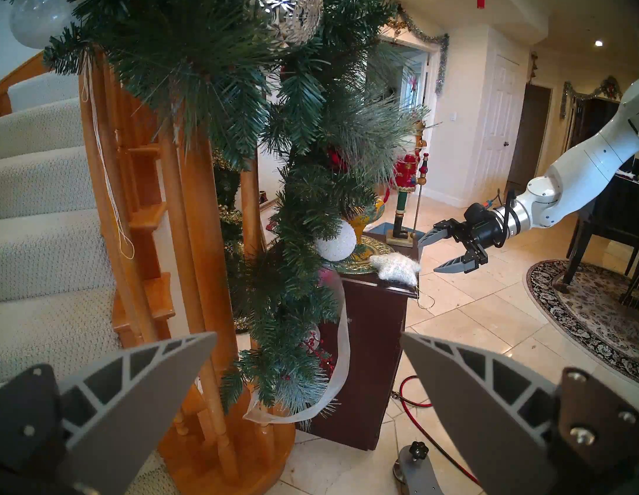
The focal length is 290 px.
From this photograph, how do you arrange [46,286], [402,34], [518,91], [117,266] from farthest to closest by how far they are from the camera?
[518,91], [402,34], [46,286], [117,266]

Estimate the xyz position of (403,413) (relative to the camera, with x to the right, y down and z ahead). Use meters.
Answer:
(0.340, 0.660, 1.077)

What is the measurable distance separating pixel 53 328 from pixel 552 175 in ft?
4.076

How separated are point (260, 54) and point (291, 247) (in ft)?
0.745

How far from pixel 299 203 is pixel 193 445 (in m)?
0.791

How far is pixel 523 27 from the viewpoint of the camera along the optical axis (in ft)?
8.771

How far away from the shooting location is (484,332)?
1.552 meters

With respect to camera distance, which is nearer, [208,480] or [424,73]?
[208,480]

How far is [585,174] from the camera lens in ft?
1.666

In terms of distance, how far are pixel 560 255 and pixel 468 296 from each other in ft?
5.179

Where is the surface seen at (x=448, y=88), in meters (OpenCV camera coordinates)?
(1.717, -2.111, 3.587)

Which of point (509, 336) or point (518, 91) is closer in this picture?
point (509, 336)

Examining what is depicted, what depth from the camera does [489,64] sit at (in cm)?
315.4

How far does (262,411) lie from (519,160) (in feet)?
19.766

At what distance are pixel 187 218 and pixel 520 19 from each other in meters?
4.058

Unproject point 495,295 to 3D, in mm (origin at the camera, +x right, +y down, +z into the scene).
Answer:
(1226, 329, 1907)

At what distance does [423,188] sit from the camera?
167.09 inches

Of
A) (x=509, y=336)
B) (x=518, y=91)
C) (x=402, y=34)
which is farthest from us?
(x=518, y=91)

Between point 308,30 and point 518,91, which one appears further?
point 518,91

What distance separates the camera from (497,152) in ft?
12.597

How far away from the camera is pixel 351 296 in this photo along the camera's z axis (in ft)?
2.246

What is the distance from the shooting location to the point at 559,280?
209.0 centimetres

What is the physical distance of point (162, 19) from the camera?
18.9 centimetres
